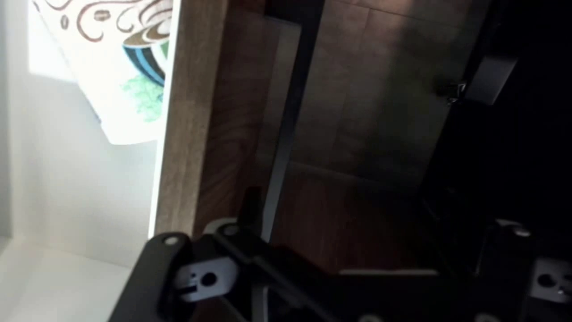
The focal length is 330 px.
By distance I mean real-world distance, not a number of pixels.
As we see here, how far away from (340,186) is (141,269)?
0.91 metres

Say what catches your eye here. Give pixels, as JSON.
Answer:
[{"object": "printed packet", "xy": [129, 85]}, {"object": "bar handle", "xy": [286, 120]}]

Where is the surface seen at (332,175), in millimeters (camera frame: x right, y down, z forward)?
(135, 41, 1009)

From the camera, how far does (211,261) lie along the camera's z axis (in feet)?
0.37

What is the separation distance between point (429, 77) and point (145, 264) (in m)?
0.94

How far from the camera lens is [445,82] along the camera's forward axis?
2.932 feet

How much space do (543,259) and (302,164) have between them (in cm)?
90.9

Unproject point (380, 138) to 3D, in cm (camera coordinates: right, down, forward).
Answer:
(26.9, -7.0, 95.9)

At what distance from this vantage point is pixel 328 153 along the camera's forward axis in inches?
39.21

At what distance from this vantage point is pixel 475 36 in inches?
33.58

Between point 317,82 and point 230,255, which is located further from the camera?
point 317,82

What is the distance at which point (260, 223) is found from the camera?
13.8 centimetres

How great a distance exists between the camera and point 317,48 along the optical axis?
917 mm

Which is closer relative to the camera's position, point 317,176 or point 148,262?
point 148,262

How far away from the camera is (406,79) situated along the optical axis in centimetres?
90.5

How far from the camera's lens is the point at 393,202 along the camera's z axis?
0.95m

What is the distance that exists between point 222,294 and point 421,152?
93.5cm
